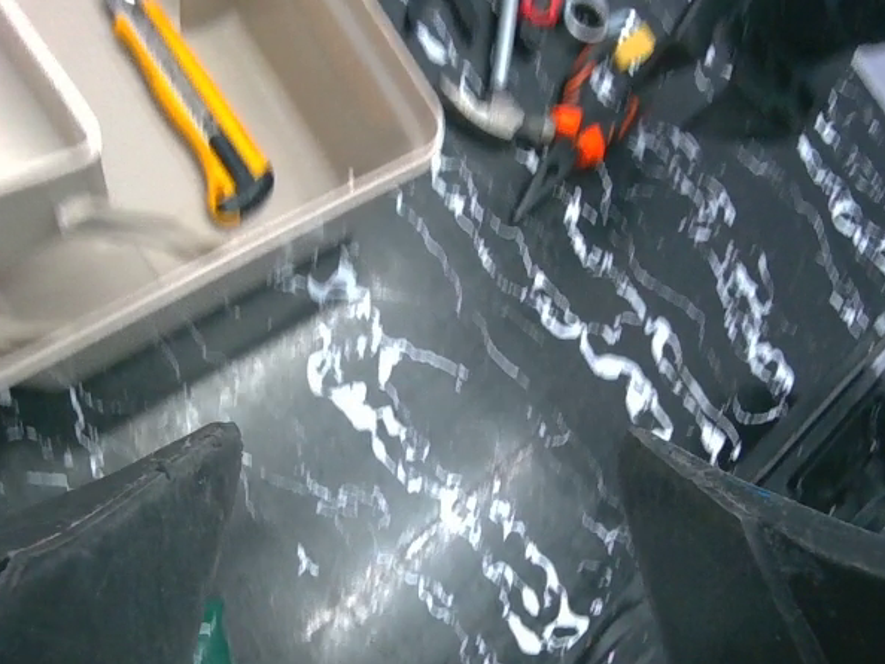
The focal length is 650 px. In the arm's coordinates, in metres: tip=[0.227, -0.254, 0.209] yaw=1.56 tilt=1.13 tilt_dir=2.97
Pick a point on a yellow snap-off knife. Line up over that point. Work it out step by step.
Yellow snap-off knife: pixel (182, 88)
Spot straight below the gripper: (307, 479)
Error right in the image ≈ -0.078 m
Error up in the image ≈ 0.203 m
Image right, in the arm's axes = (cos(yaw), sin(yaw)) = (cos(1.56), sin(1.56)) = (0.011, 1.000)
Image up, in the arm's axes = (-sin(yaw), cos(yaw)) = (-1.000, 0.011)
Move = error right × image right + error up × image up = -0.078 × (0.011, 1.000) + 0.203 × (-1.000, 0.011) = (-0.204, -0.076) m
Target = tip + move = (0.227, -0.254) + (-0.204, -0.076) = (0.023, -0.330) m
Length of the move = √((-0.204)² + (-0.076)²) = 0.218 m
Lined up already (within 0.02 m)? 0.218 ≥ 0.02, so no
